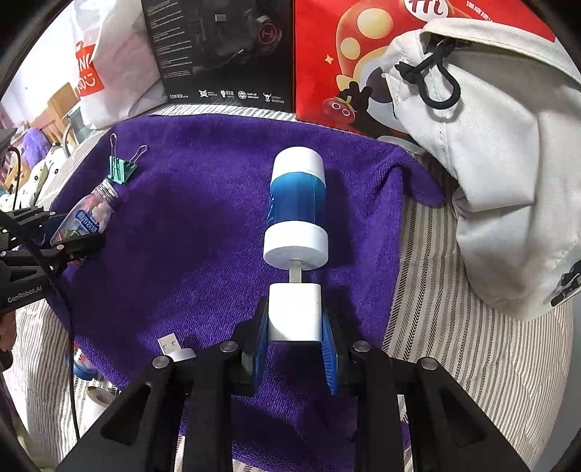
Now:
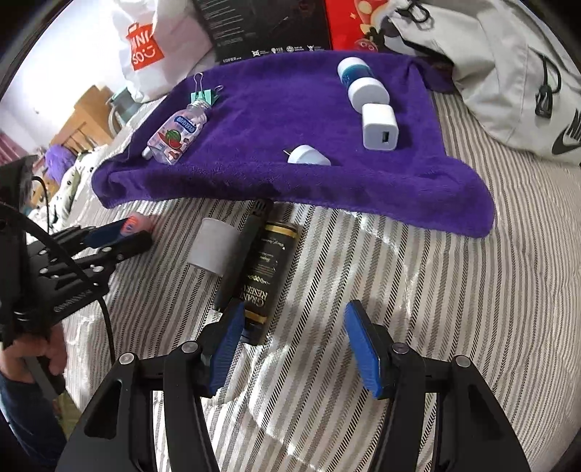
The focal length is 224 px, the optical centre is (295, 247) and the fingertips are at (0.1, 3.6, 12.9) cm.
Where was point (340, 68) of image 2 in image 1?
[274, 170]
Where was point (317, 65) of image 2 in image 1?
[255, 141]
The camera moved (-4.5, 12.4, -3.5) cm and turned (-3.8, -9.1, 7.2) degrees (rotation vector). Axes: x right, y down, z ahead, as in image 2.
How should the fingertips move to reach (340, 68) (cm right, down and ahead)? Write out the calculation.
In image 1: (274, 170)
Lens distortion: too large to triangulate
Estimated depth ≈ 17.6 cm
Right of the camera ≈ 4.8 cm
Down from the camera ≈ -18.8 cm
Offset = (right, down, depth) - fingertips = (4.8, -18.8, 17.6) - (0.1, 3.6, 12.9) = (4.7, -22.4, 4.7) cm
Would the fingertips close on that exact spot? no
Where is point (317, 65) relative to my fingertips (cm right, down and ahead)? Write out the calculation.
In image 1: (255, 141)
Lens distortion: too large to triangulate
Estimated depth ≈ 20.4 cm
Right of the camera ≈ 2.7 cm
Down from the camera ≈ -22.0 cm
Offset = (right, down, depth) - fingertips = (2.7, -22.0, 20.4) - (0.1, 3.6, 12.9) = (2.6, -25.6, 7.5) cm
Would the fingertips close on that exact spot? no
